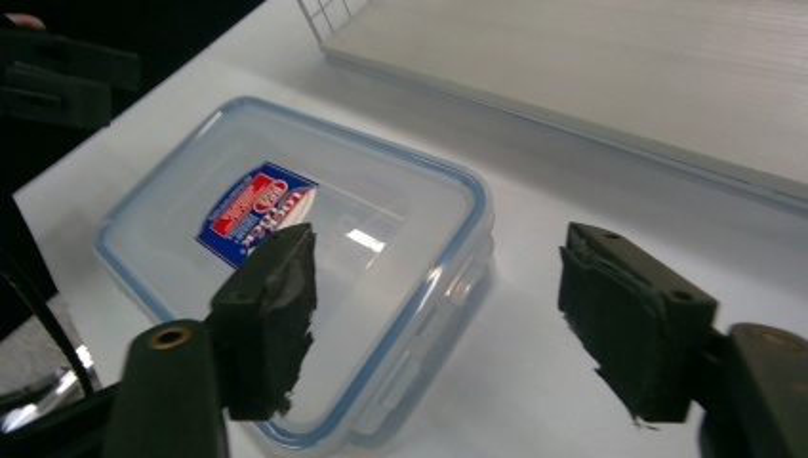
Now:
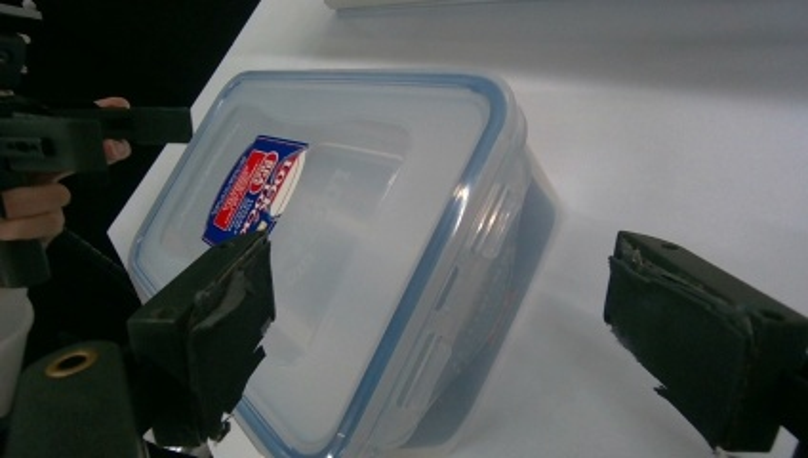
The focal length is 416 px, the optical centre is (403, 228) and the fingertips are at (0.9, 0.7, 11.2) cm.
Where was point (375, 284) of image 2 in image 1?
[370, 309]
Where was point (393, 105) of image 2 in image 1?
[398, 175]
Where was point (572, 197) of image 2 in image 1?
[504, 269]
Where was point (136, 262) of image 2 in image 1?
[101, 243]
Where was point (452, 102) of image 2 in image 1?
[446, 187]
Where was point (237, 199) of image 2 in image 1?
[239, 212]
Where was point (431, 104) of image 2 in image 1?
[430, 183]
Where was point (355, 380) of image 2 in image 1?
[348, 379]
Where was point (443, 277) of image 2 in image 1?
[425, 312]
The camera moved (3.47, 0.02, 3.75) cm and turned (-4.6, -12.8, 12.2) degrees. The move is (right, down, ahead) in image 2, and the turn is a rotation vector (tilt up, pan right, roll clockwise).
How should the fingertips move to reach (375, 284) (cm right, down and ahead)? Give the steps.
Match in image 1: (370, 309)
Lens distortion: small
Corrected for the turn = (370, 309) rotated by (4.6, 12.8, -12.2) degrees = (477, 271)
Parallax in x = 477 - 375 = 102 px
Pixels from centre = 477 - 403 = 74 px
Depth = (focal length * move right - pixels from centre * move ahead) / parallax = (416 * 3.47 - 74 * 3.75) / 102 = (1443.52 - 277.5) / 102 = 1166.02 / 102 = 11.4 cm
Right of the camera = (x - centre x) * depth / focal length = (375 - 403) * 11.4 / 416 = -0.8 cm
Down from the camera = (y - centre y) * depth / focal length = (284 - 228) * 11.4 / 416 = 1.5 cm
From the fingertips = (right, down, depth) - fingertips = (-0.8, 1.5, 11.4) - (0.9, 0.7, 11.2) = (-1.7, 0.8, 0.2) cm
Is that point where the fingertips would close? yes
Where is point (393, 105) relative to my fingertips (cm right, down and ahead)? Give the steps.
Match in image 1: (398, 175)
Lens distortion: small
Corrected for the turn = (398, 175) rotated by (4.6, 12.8, -12.2) degrees = (477, 132)
Parallax in x = 477 - 393 = 84 px
Pixels from centre = 477 - 403 = 74 px
Depth = (focal length * move right - pixels from centre * move ahead) / parallax = (416 * 3.47 - 74 * 3.75) / 84 = (1443.52 - 277.5) / 84 = 1166.02 / 84 = 13.9 cm
Right of the camera = (x - centre x) * depth / focal length = (393 - 403) * 13.9 / 416 = -0.3 cm
Down from the camera = (y - centre y) * depth / focal length = (105 - 228) * 13.9 / 416 = -4.1 cm
From the fingertips = (right, down, depth) - fingertips = (-0.3, -4.1, 13.9) - (0.9, 0.7, 11.2) = (-1.2, -4.8, 2.7) cm
Is that point where the fingertips would close? no
